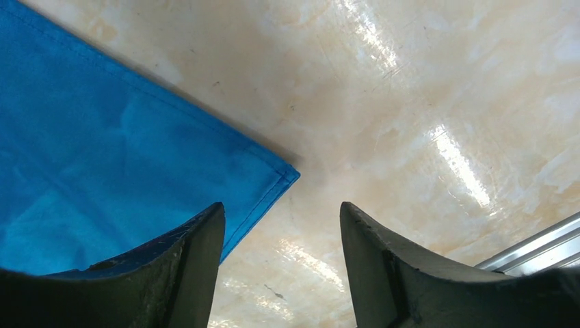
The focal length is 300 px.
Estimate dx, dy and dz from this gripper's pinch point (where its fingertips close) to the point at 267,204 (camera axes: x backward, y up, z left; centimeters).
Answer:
(-2.5, -0.2, 0.9)

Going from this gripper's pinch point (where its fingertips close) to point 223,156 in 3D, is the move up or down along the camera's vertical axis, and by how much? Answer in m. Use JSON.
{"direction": "up", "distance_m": 0.025}

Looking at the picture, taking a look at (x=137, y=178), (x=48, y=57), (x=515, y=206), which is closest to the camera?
(x=48, y=57)

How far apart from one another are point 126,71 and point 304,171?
0.10 meters

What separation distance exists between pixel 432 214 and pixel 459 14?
0.387 feet

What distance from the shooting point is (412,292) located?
2.52 inches

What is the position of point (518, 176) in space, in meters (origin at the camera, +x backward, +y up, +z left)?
(-0.179, -0.007, -0.140)

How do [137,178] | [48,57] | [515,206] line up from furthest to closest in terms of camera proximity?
[515,206] > [137,178] > [48,57]

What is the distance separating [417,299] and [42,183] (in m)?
0.18

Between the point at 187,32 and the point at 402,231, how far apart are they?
0.563ft

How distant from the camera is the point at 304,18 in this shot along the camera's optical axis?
12.3cm

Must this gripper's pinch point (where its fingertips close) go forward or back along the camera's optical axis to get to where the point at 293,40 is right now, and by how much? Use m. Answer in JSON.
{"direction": "back", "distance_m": 0.022}

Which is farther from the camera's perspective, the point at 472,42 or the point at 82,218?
the point at 82,218

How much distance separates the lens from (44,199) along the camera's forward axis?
16.0 centimetres

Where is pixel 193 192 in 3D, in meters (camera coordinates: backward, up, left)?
(-0.165, -0.015, 0.054)

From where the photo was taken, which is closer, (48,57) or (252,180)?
(48,57)

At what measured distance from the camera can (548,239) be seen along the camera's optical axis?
0.21m

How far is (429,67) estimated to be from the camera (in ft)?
0.46

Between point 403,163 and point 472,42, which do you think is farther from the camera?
point 403,163

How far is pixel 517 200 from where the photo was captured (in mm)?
190

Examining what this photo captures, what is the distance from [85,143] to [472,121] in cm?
19.8

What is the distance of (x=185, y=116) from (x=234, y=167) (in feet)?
0.12

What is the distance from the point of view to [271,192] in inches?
6.67

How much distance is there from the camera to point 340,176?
0.17 metres

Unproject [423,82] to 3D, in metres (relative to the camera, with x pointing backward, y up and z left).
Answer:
(-0.142, 0.040, -0.064)

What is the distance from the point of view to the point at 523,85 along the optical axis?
0.15 m

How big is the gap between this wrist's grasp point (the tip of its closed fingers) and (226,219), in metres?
0.05
